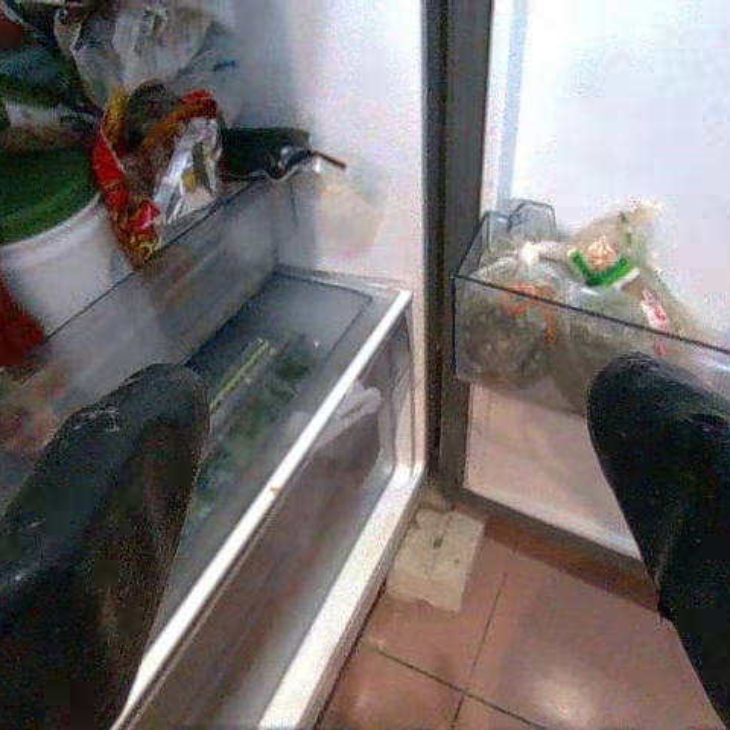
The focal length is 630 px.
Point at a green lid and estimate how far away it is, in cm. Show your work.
Position in the image: (19, 193)
Edge pixels: (10, 152), (37, 233)
Span in pixels = √((37 − 10)² + (233 − 152)²) = 85 px
True span ≈ 5.3 cm
Depth = focal length × true span / span in pixels = 630 × 5.3 / 85 = 39.3 cm
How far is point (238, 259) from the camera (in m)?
0.535
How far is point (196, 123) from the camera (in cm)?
43.4
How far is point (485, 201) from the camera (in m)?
0.460
